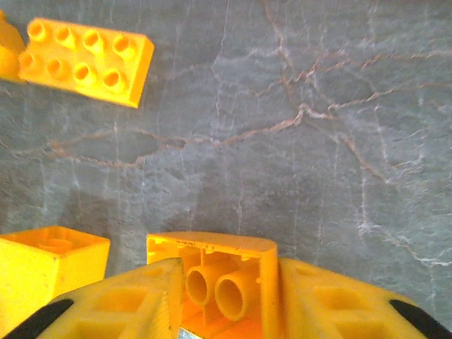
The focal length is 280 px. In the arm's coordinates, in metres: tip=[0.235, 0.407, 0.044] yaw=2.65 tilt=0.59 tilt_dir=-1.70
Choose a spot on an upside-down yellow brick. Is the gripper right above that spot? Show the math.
Upside-down yellow brick: at (219, 272)
Going straight down, the gripper lands at: (229, 271)
Offset right in the picture ≈ -0.004 m
Offset up in the picture ≈ -0.001 m
Picture right, in the arm's axes = (cos(yaw), sin(yaw)) = (cos(2.65), sin(2.65)) = (-0.882, 0.472)
Picture up, in the arm's axes = (-sin(yaw), cos(yaw)) = (-0.472, -0.882)
Move = offset right × picture right + offset up × picture up = -0.004 × (-0.882, 0.472) + (-0.001) × (-0.472, -0.882) = (0.004, -0.001) m
Target = tip + move = (0.235, 0.407) + (0.004, -0.001) = (0.239, 0.406) m
Length of the move = √(0.004² + (-0.001)²) = 0.004 m
Lined up (within 0.02 m)? 0.004 < 0.02, so yes
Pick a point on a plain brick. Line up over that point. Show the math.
Plain brick: at (49, 272)
Going straight down, the gripper lands at: (229, 271)
Offset right in the picture ≈ -0.066 m
Offset up in the picture ≈ -0.002 m
Picture right, in the arm's axes = (cos(yaw), sin(yaw)) = (cos(2.65), sin(2.65)) = (-0.882, 0.472)
Picture up, in the arm's axes = (-sin(yaw), cos(yaw)) = (-0.472, -0.882)
Move = offset right × picture right + offset up × picture up = -0.066 × (-0.882, 0.472) + (-0.002) × (-0.472, -0.882) = (0.059, -0.029) m
Target = tip + move = (0.235, 0.407) + (0.059, -0.029) = (0.294, 0.378) m
Length of the move = √(0.059² + (-0.029)²) = 0.066 m
Lined up to begin with (within 0.02 m)? 0.066 ≥ 0.02, so no
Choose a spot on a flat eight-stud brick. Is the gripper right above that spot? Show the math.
Flat eight-stud brick: at (85, 60)
Going straight down, the gripper lands at: (229, 271)
Offset right in the picture ≈ -0.073 m
Offset up in the picture ≈ 0.089 m
Picture right, in the arm's axes = (cos(yaw), sin(yaw)) = (cos(2.65), sin(2.65)) = (-0.882, 0.472)
Picture up, in the arm's axes = (-sin(yaw), cos(yaw)) = (-0.472, -0.882)
Move = offset right × picture right + offset up × picture up = -0.073 × (-0.882, 0.472) + 0.089 × (-0.472, -0.882) = (0.022, -0.113) m
Target = tip + move = (0.235, 0.407) + (0.022, -0.113) = (0.257, 0.294) m
Length of the move = √(0.022² + (-0.113)²) = 0.115 m
Lined up (within 0.02 m)? 0.115 ≥ 0.02, so no
